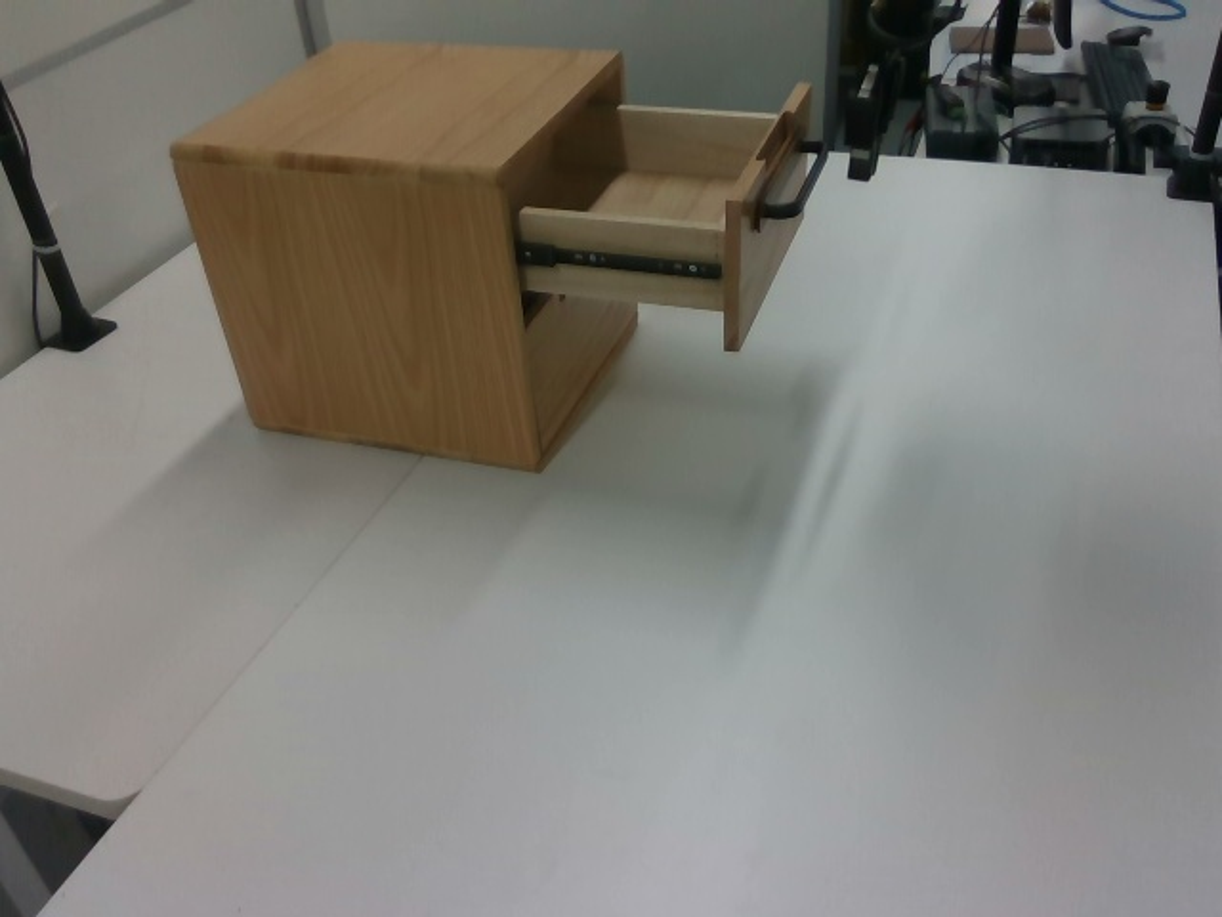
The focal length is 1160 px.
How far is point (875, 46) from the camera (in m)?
1.004
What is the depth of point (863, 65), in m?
1.015
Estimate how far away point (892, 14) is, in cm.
98.6
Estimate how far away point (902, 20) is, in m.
0.988
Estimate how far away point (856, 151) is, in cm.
107.4
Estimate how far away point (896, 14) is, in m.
0.985
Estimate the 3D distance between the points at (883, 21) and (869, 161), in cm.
13.2
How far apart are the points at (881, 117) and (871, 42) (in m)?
0.071
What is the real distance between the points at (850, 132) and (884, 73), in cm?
5.8
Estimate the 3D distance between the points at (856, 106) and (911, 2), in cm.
9.3
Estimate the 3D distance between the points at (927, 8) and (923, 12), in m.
0.006
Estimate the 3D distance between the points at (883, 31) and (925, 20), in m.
0.038
